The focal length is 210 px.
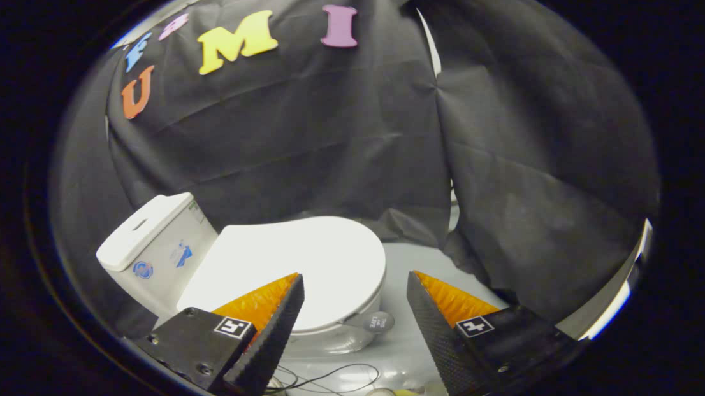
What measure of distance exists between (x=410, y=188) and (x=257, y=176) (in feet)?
2.52

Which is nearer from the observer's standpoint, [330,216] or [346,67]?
[346,67]

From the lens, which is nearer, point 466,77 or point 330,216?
point 466,77

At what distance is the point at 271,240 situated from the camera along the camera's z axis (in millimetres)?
482

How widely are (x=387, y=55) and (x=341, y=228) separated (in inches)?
33.58

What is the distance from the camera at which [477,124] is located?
556 millimetres

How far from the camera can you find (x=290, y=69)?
0.70 m

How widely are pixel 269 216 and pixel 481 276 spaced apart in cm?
111.6

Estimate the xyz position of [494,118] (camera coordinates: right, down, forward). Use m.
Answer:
(0.437, -0.282, 0.475)

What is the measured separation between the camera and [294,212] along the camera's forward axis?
44.05 inches

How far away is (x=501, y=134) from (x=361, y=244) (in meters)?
0.55

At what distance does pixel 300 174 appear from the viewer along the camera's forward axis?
1.00 m

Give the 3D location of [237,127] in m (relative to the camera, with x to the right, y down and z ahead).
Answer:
(-0.542, -0.376, 0.799)

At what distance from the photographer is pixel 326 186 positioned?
1.08 metres

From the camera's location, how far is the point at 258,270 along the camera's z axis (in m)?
0.40

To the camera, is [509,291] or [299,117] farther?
[299,117]

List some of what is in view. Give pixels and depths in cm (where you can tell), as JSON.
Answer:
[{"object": "white lid", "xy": [301, 263]}, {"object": "pale floor", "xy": [416, 263], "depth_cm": 84.8}, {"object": "small round tag", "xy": [377, 322]}]

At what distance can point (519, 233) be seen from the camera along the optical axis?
447 mm
